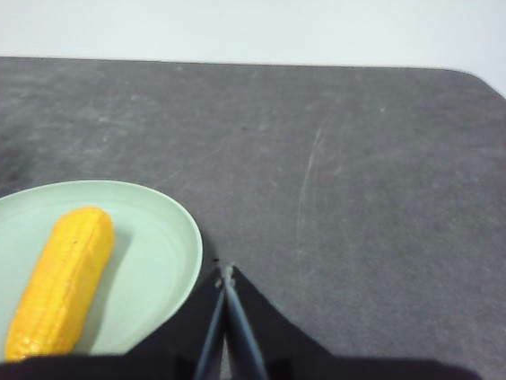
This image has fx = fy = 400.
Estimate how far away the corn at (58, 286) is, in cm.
24.0
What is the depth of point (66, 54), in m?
0.78
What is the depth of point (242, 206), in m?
0.37
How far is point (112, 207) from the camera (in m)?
0.35
